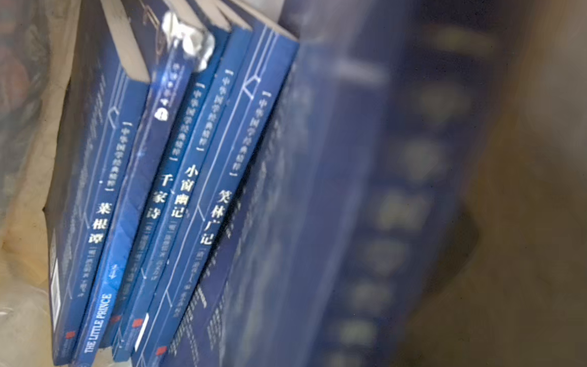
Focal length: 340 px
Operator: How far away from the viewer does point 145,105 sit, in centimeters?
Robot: 12.1 cm
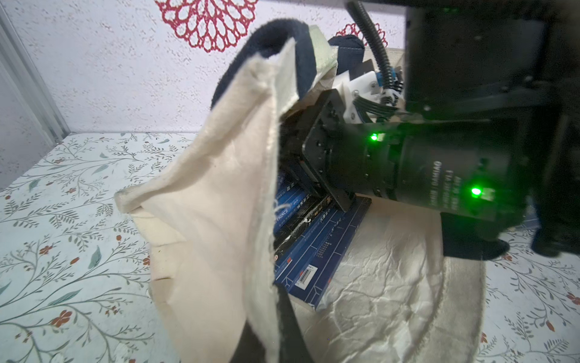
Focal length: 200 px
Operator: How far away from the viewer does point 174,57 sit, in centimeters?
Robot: 46.0 cm
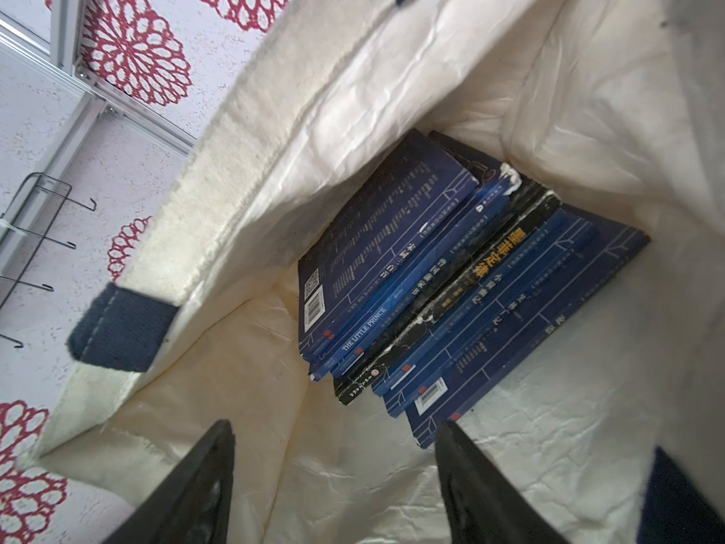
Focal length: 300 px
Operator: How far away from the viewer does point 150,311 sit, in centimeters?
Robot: 13.1 cm
